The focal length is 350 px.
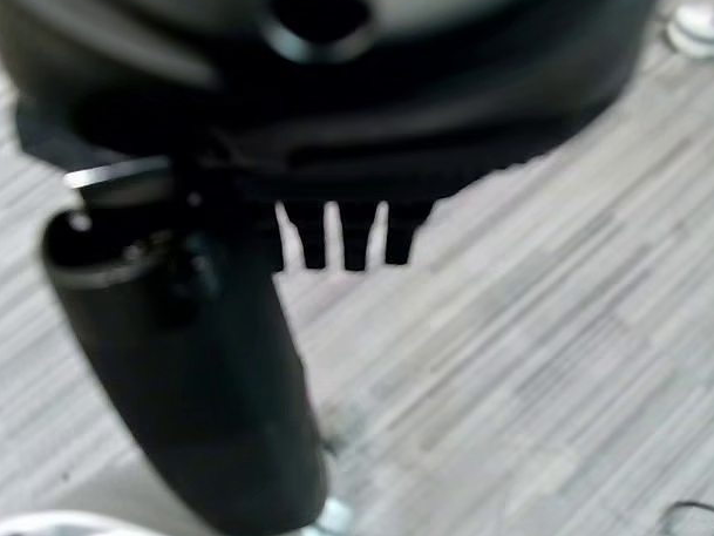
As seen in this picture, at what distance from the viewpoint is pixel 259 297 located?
69 millimetres

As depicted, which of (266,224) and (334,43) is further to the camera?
(266,224)

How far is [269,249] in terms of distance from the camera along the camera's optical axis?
0.10 meters

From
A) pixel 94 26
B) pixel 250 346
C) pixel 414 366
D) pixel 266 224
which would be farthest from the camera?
pixel 414 366

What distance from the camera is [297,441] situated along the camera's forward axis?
0.271 feet

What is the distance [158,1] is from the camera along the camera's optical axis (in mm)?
43

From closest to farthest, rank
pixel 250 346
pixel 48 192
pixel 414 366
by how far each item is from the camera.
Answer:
pixel 250 346 → pixel 414 366 → pixel 48 192

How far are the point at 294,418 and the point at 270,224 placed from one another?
54mm

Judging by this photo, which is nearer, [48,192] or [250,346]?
[250,346]

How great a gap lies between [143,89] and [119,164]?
0.01 m

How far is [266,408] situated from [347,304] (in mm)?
631

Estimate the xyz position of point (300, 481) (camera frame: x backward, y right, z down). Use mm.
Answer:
(-88, -14, 54)

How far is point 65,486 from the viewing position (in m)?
0.59

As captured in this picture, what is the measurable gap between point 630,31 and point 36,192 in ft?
3.76

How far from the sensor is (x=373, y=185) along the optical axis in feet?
0.22

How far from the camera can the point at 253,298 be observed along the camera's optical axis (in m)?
0.07

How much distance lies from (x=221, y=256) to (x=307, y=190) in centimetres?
2.1

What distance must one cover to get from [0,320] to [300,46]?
3.358 feet

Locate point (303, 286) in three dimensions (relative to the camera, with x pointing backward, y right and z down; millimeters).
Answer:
(-715, -110, 38)

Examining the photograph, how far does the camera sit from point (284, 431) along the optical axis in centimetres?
7.8

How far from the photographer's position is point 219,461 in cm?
7.1

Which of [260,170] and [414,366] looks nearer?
[260,170]

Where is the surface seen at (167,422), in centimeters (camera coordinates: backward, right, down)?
(-6.2, -3.4, 2.8)
